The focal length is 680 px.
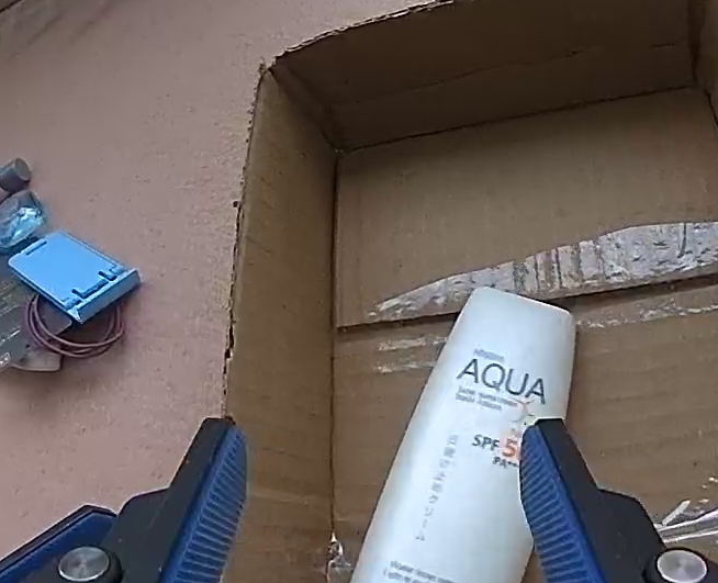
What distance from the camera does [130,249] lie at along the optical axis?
0.315 metres

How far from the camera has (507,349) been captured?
0.205 metres

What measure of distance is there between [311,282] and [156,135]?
0.151m

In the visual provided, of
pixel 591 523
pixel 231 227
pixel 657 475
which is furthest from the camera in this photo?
pixel 231 227

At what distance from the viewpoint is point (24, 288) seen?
0.317m

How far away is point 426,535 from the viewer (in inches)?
7.11

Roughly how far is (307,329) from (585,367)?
95 mm

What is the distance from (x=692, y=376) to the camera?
19.7cm

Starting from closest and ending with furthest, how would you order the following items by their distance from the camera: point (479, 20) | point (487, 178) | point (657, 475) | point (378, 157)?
point (657, 475) < point (479, 20) < point (487, 178) < point (378, 157)

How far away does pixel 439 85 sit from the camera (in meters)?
0.243

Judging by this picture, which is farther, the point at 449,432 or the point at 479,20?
the point at 479,20

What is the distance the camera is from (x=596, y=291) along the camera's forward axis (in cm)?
21.7

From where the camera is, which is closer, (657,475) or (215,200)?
(657,475)

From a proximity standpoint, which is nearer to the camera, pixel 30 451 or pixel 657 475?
pixel 657 475

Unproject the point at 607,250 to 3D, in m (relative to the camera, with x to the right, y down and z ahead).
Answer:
(0.085, -0.013, 0.220)

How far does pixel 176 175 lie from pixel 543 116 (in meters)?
0.177

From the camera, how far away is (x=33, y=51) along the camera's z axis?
1.416 ft

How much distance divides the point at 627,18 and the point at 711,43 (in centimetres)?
3.2

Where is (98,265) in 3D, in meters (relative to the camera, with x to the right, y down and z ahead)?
(-0.126, -0.012, 0.311)

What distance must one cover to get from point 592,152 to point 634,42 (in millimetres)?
44

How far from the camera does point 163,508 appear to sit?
0.091 meters

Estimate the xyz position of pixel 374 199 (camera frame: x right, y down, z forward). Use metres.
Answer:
(0.006, -0.036, 0.264)

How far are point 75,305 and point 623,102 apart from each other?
0.250m
